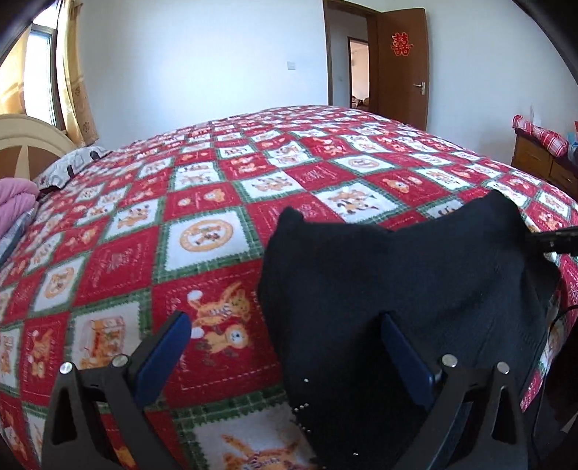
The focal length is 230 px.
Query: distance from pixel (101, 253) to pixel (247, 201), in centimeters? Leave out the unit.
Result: 18
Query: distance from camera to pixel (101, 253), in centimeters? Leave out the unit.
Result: 18
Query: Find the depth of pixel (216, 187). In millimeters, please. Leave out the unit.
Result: 304
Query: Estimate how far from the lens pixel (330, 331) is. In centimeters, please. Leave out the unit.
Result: 11
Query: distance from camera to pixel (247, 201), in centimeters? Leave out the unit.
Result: 26
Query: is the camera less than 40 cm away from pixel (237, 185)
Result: yes
